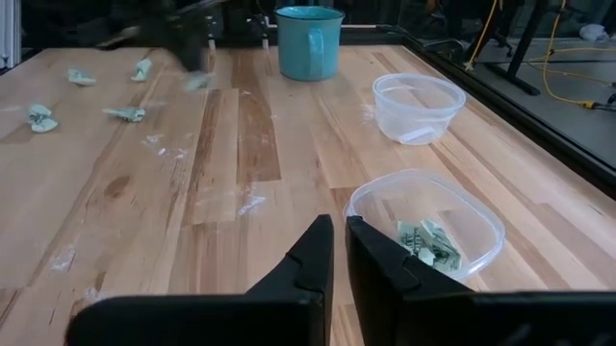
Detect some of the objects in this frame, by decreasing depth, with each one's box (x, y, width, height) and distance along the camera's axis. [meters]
- crumpled green paper: [131, 59, 21, 23]; 0.496 m
- teal mug: [275, 6, 70, 75]; 0.461 m
- crumpled green paper: [68, 68, 28, 18]; 0.460 m
- crumpled green paper: [103, 108, 42, 14]; 0.391 m
- crumpled green paper: [28, 104, 30, 30]; 0.358 m
- clear plastic container: [372, 73, 94, 72]; 0.332 m
- clear plastic container: [346, 169, 158, 112]; 0.298 m
- crumpled green paper: [398, 219, 63, 54]; 0.221 m

